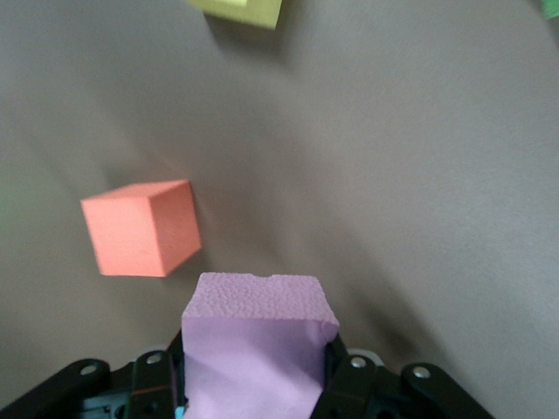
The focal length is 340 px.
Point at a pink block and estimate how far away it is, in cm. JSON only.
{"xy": [253, 349], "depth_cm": 12.3}
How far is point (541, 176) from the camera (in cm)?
22.4
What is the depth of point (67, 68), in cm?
29.3
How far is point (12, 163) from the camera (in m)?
0.338
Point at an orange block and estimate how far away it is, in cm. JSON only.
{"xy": [140, 229], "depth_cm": 24.6}
